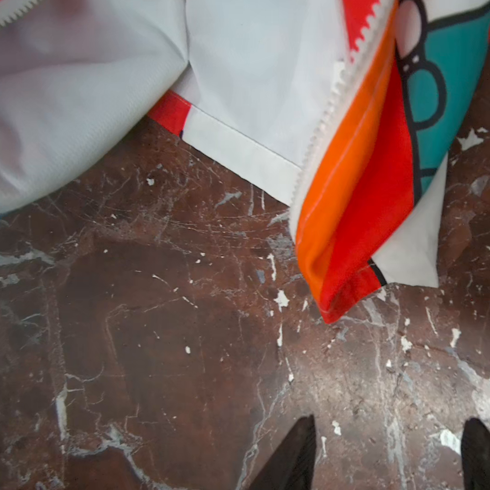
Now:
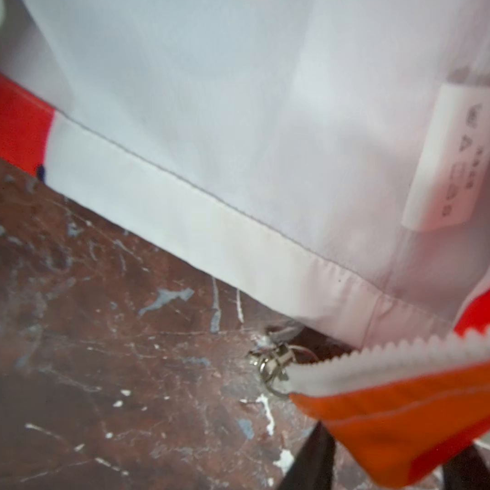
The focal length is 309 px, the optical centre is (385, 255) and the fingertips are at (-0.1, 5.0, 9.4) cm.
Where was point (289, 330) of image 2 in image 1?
[286, 213]
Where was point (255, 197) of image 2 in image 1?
[273, 139]
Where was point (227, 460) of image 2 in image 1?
[249, 297]
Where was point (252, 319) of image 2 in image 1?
[269, 208]
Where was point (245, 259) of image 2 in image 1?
[264, 172]
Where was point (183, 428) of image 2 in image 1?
[228, 276]
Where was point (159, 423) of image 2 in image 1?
[216, 273]
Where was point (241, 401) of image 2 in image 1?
[259, 258]
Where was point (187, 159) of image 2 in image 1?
[243, 122]
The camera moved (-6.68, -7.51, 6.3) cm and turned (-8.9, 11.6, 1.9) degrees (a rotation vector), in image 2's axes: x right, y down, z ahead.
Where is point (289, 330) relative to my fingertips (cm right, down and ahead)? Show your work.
Same point in image 1: (286, 213)
Lens distortion: small
Corrected for the turn = (286, 213) rotated by (8.9, -11.6, -1.9) degrees = (203, 161)
Shift in y = 161 - 330 = -169 px
Pixels from centre = 161 - 255 = -94 px
Depth = (focal length × move down - pixels from centre × move ahead) / shift = (309 × (-7.51) - (-94) × 6.3) / (-169) = (-2320.59 - (-592.2)) / (-169) = -1728.39 / (-169) = 10.2 cm
Right of the camera ≈ -3.2 cm
Down from the camera ≈ 2.3 cm
From the fingertips = (right, down, depth) - fingertips = (-3.2, 2.3, 10.2) - (-0.1, 5.0, 9.4) = (-3.1, -2.7, 0.8) cm
If I closed now, would that point be between the fingertips? no
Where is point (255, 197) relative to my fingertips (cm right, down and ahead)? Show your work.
Same point in image 1: (273, 139)
Lens distortion: small, but non-square pixels can throw off triangulation
Depth by eye ≈ 9.8 cm
Right of the camera = (x - centre x) × depth / focal length = (255 - 385) × 9.8 / 309 = -4.1 cm
Down from the camera = (y - centre y) × depth / focal length = (197 - 255) × 9.8 / 309 = -1.8 cm
From the fingertips = (right, down, depth) - fingertips = (-4.1, -1.8, 9.8) - (-0.1, 5.0, 9.4) = (-4.0, -6.8, 0.4) cm
If I closed now, would that point be between the fingertips? no
